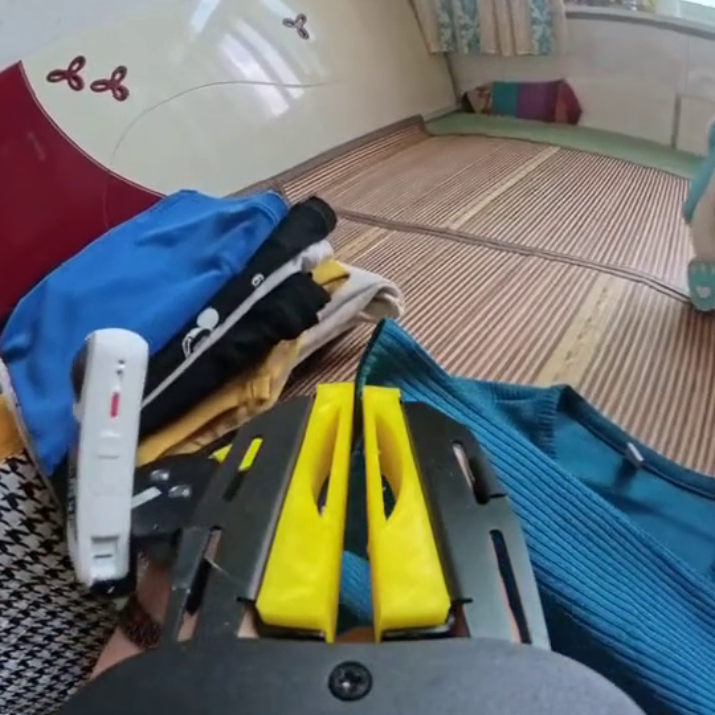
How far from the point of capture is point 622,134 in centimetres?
90.8

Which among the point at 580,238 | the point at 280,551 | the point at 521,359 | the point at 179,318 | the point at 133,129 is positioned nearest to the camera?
the point at 280,551

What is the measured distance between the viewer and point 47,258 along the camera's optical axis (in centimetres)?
54.0

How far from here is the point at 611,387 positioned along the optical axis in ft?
0.992

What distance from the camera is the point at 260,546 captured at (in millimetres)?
66

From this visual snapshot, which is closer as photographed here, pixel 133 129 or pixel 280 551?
pixel 280 551

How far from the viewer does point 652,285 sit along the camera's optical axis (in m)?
0.389

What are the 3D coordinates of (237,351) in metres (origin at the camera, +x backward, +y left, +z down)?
(-0.288, 0.096, -0.006)

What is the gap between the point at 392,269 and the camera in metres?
0.544

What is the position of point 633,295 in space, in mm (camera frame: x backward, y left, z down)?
(-382, -340, -85)

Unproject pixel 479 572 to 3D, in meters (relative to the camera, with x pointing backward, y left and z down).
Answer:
(-0.060, -0.023, 0.040)

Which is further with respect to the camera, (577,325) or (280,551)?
(577,325)

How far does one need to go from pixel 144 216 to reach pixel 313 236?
0.690ft

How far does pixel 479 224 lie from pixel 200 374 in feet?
1.682

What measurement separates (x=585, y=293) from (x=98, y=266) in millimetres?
541

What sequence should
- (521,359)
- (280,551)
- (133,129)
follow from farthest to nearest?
(133,129) > (521,359) > (280,551)

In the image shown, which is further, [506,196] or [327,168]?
[327,168]

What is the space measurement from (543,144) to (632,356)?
856mm

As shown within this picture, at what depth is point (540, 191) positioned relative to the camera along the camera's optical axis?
65.3cm

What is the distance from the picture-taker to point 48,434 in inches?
8.64

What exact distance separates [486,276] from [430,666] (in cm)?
49.0

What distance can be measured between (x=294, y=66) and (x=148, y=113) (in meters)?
0.399

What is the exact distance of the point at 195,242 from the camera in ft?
1.028
